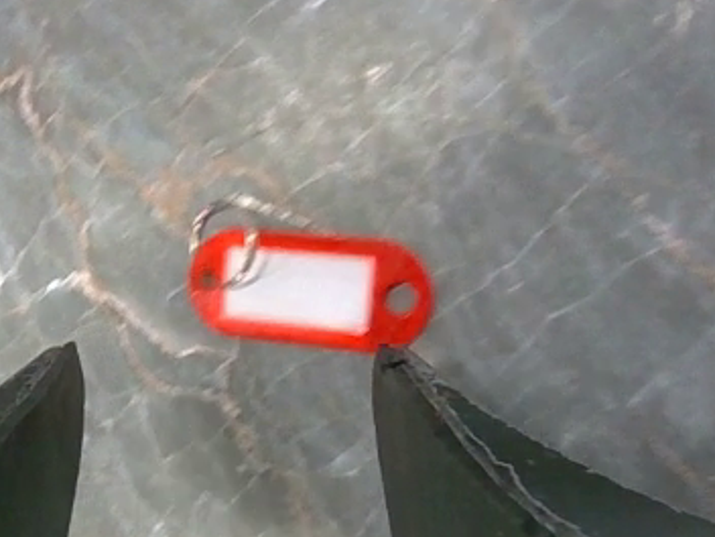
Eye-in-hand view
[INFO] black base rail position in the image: not in view
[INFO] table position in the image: (699, 19)
